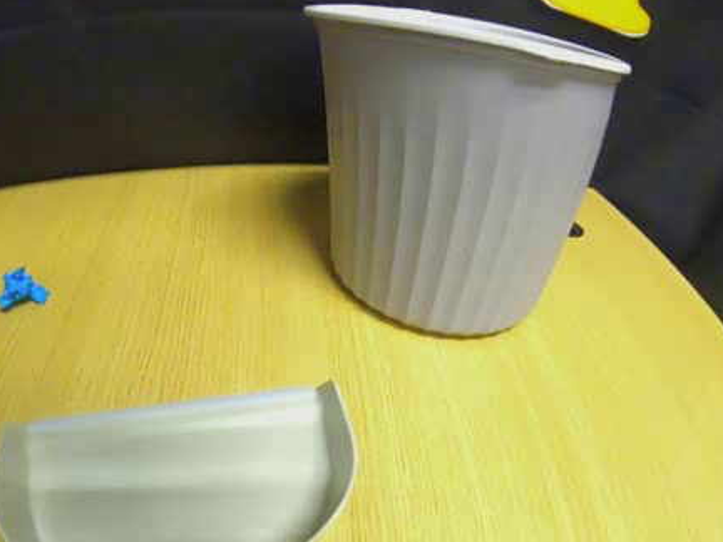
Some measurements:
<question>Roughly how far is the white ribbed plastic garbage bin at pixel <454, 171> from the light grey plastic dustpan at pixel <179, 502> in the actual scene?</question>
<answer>0.271 meters.</answer>
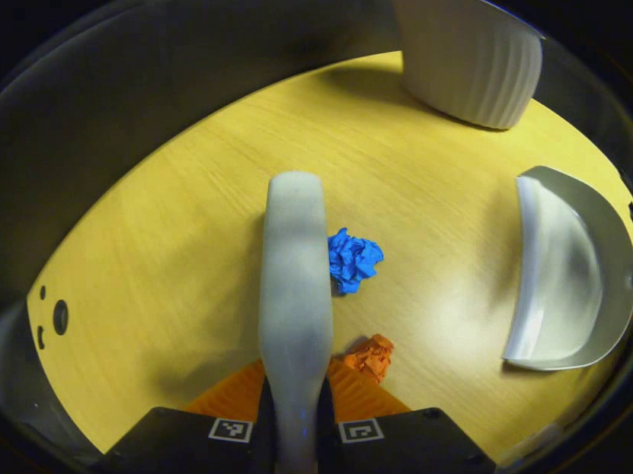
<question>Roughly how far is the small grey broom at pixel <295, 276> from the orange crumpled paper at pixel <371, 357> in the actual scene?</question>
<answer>0.074 meters.</answer>
